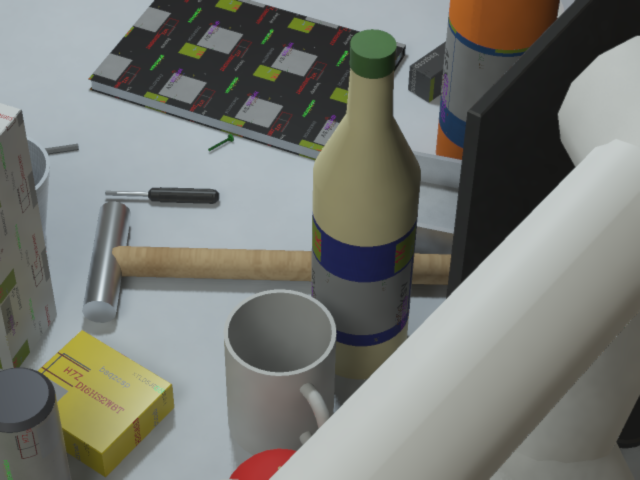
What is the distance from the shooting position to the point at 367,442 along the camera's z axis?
2.024 feet

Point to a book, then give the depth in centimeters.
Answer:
(236, 70), 140.4 centimeters

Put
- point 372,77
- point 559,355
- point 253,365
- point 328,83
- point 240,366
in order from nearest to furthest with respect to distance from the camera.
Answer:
point 559,355, point 372,77, point 240,366, point 253,365, point 328,83

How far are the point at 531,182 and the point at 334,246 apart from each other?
0.224m

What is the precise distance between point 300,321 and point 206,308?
0.129 m

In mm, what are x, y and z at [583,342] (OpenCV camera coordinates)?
(115, 45, 662)

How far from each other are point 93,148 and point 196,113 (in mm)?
97

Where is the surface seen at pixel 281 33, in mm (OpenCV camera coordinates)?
(-37, -196, 1442)

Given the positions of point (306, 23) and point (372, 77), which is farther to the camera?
point (306, 23)

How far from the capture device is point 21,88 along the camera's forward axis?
55.20 inches

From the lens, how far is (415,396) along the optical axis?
24.76 inches

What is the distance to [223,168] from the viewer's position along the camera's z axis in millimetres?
1333

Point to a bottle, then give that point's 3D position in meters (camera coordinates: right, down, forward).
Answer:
[366,215], at (0.032, -0.017, 1.042)

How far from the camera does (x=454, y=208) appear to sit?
1.298 metres

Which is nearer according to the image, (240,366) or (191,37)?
(240,366)

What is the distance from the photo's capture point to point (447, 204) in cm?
130.2

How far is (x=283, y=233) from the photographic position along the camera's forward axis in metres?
1.279

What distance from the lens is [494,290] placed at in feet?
2.167

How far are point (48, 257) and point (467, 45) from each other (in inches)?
15.17
